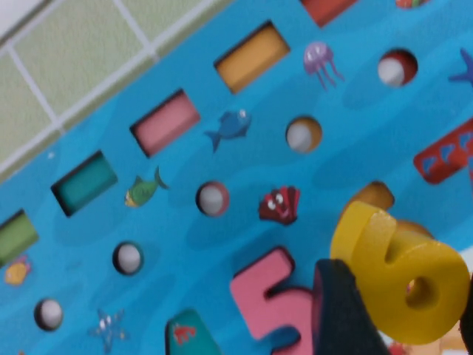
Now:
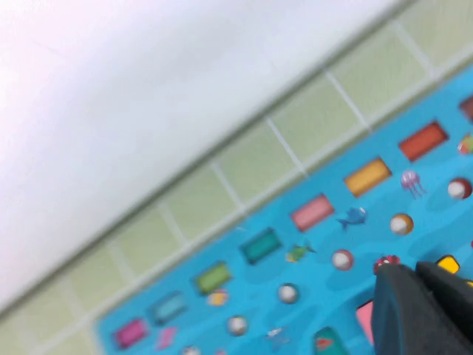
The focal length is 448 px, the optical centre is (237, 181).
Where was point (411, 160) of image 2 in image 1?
[320, 25]
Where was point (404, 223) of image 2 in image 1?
[308, 132]
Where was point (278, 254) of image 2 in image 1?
[111, 194]
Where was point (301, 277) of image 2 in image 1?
[147, 231]
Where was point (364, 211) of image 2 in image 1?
[247, 116]
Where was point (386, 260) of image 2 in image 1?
[279, 195]
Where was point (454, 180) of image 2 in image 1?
[387, 54]
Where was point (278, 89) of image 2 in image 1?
out of view
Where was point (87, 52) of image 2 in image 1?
out of view
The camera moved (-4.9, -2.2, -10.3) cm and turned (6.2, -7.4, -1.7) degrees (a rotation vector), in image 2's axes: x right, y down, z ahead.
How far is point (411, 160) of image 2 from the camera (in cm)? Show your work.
In image 1: (320, 25)
Lens distortion: small
Without the rotation = (320, 25) rotated by (-6.2, 7.4, 1.7) degrees = (382, 77)
Disparity in y = 77 - 160 = -83 px
Pixels from centre = 77 - 181 = -104 px
Depth = (focal length · move down - pixels from centre · move ahead) / disparity = (448 · (-2.2) - (-104) · (-10.3)) / (-83) = (-985.6 - 1071.2) / (-83) = -2056.8 / (-83) = 24.8 cm
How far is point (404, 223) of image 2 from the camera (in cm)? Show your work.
In image 1: (308, 132)
Lens distortion: small
Without the rotation = (308, 132) rotated by (-6.2, 7.4, 1.7) degrees = (369, 183)
Disparity in y = 183 - 223 = -40 px
Pixels from centre = 183 - 181 = 2 px
Depth = (focal length · move down - pixels from centre · move ahead) / disparity = (448 · (-2.2) - 2 · (-10.3)) / (-40) = (-985.6 - (-20.6)) / (-40) = -965 / (-40) = 24.1 cm
